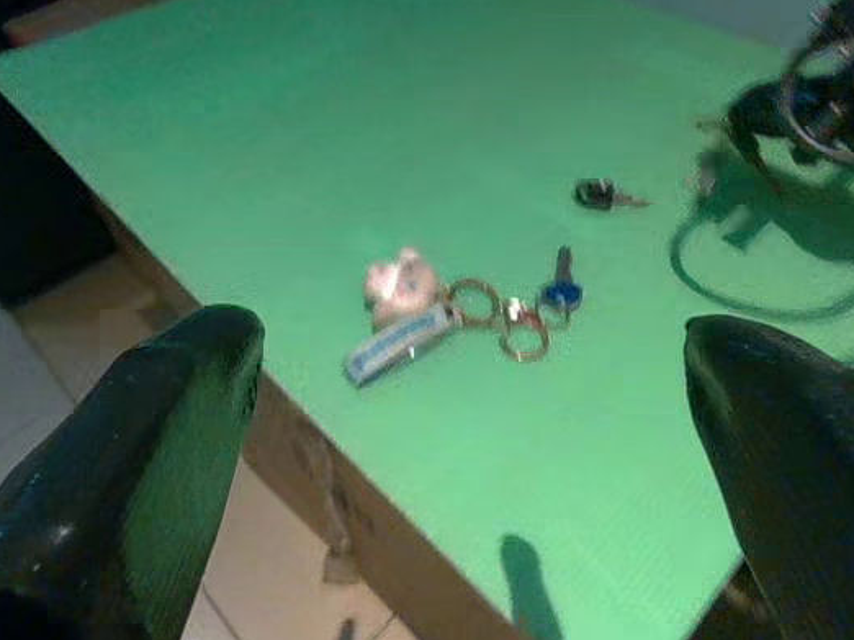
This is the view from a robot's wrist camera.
required jaw opening for the pale fob at (x=401, y=287) = 4 cm
depth at the key at (x=561, y=295) = 34 cm
line length the pale fob at (x=401, y=287) to the key at (x=561, y=295) = 8 cm
